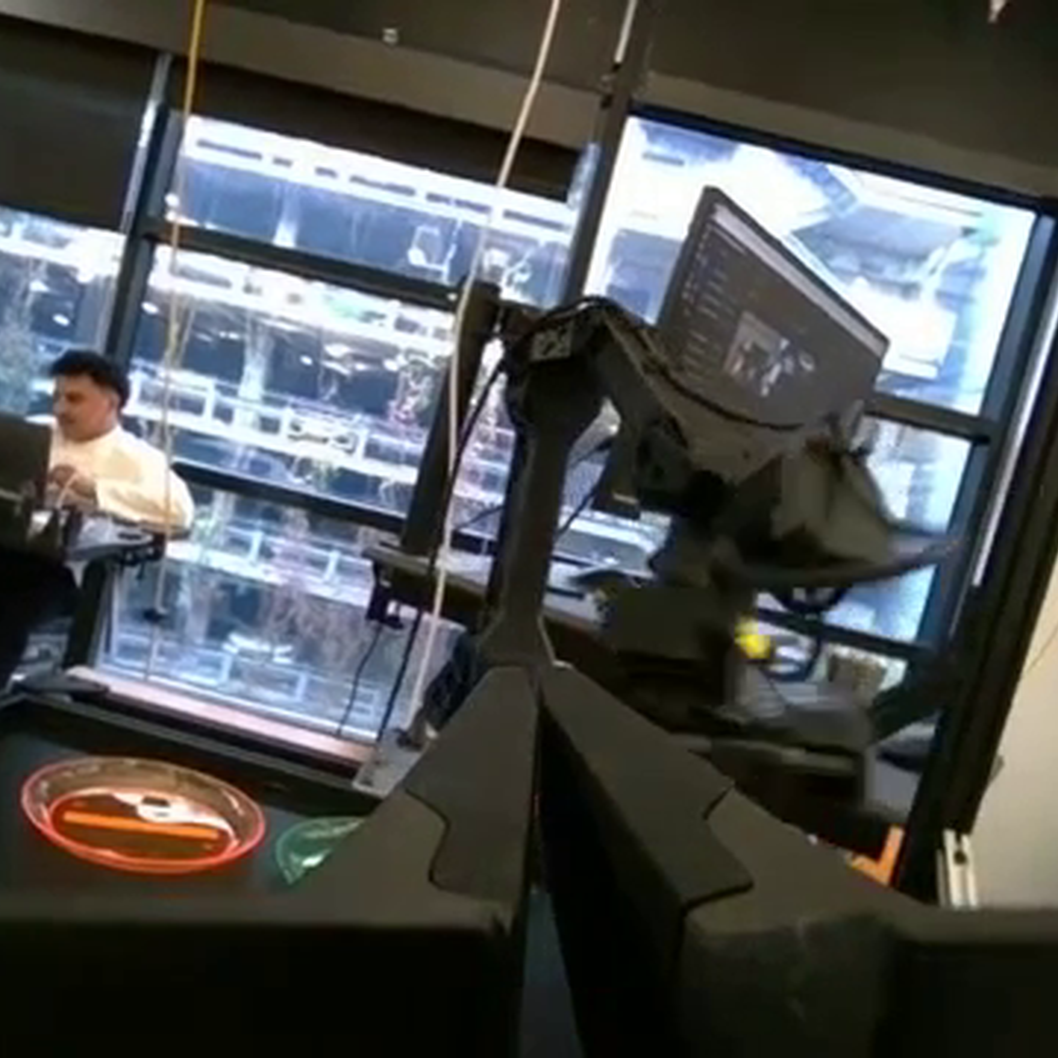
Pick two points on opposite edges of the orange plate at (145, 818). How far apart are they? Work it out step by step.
Physical span ≈ 15.8 cm
Opposite edges: (21, 802), (263, 829)
Span in pixels = sqrt((263 - 21)^2 + (829 - 802)^2) = 244 px
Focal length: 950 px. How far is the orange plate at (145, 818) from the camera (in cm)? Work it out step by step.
Depth = focal length * physical span / span in pixels = 950 * 15.8 / 244 = 61.5 cm
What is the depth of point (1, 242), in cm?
294.9
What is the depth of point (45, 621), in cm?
222.2
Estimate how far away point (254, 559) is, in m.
3.13
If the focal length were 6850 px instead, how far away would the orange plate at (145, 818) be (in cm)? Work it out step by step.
Depth = focal length * physical span / span in pixels = 6850 * 15.8 / 244 = 443.6 cm
